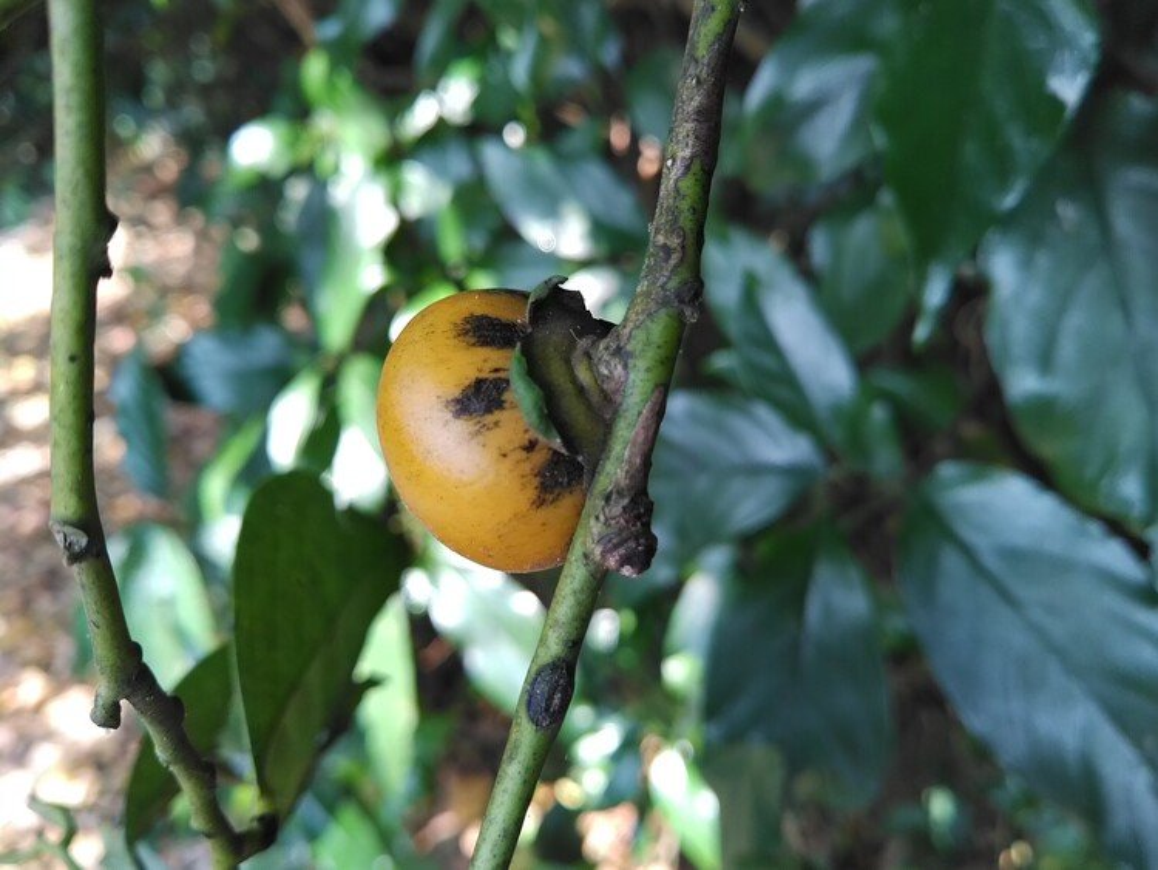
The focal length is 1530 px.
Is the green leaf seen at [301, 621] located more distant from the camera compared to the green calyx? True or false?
True
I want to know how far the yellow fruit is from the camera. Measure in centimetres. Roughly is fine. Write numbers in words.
Fourteen centimetres
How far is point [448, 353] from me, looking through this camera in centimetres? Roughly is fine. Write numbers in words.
Fifteen centimetres
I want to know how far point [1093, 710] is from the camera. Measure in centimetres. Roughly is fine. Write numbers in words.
Twenty-five centimetres
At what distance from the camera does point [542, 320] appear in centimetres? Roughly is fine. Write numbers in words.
Fifteen centimetres
